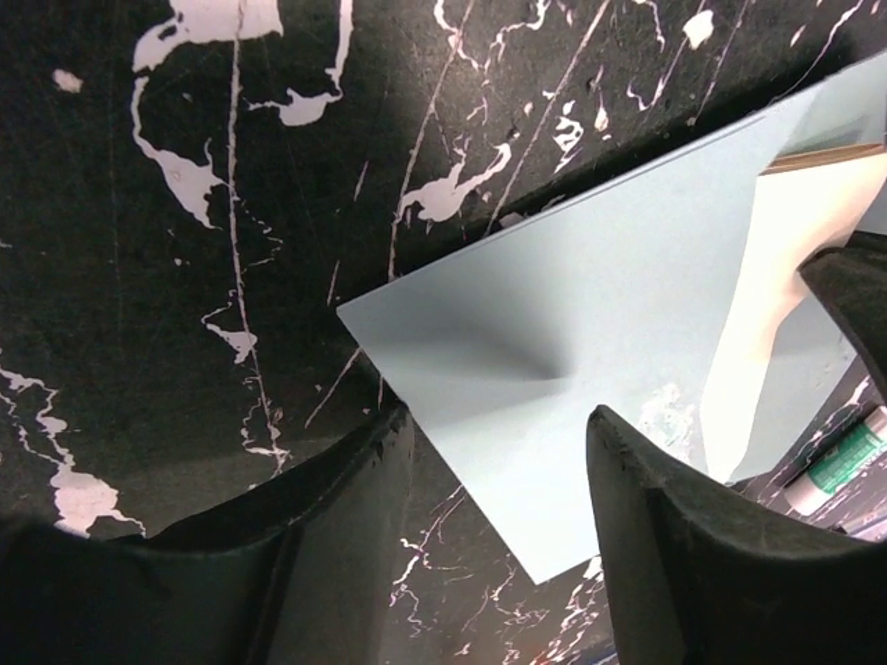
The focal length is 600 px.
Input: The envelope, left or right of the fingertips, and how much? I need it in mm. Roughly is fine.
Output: 30 mm to the right.
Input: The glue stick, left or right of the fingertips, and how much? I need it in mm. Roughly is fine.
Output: 212 mm to the right.
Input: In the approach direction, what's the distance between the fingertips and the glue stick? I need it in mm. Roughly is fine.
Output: 92 mm.
